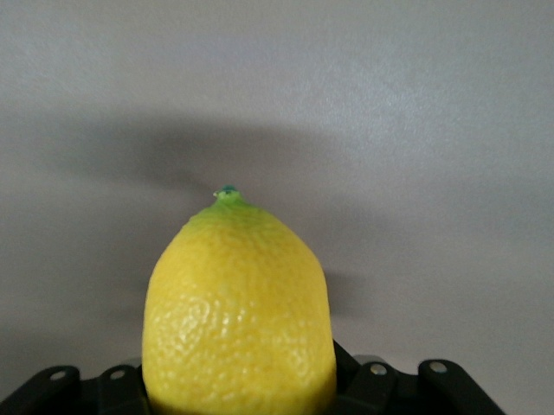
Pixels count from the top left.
**Question:** Depth-wise, which is further back, the spot at column 255, row 296 or the spot at column 93, row 14? Use a full sentence.
**Answer:** Between the spot at column 255, row 296 and the spot at column 93, row 14, the greater distance from the camera belongs to the spot at column 93, row 14.

**Question:** Of the spot at column 74, row 377 and the spot at column 95, row 328, which has the smaller depth? Use a full sentence.
**Answer:** In this photo, of the spot at column 74, row 377 and the spot at column 95, row 328, the one closer to the camera is the spot at column 74, row 377.

**Question:** Find the depth of the spot at column 530, row 171. Use a full sentence.
**Answer:** The depth of the spot at column 530, row 171 is 17.4 cm.

**Question:** Give me the depth of the spot at column 266, row 226. Use a full sentence.
**Answer:** The depth of the spot at column 266, row 226 is 9.7 cm.

**Question:** the depth at the spot at column 320, row 284? Use a full sentence.
**Answer:** The distance from the camera to the spot at column 320, row 284 comes out to 9.9 cm.

**Question:** How distant is the spot at column 266, row 226 from the spot at column 530, row 171? Use a full sentence.
**Answer:** The direct distance between the spot at column 530, row 171 and the spot at column 266, row 226 works out to 15.7 cm.

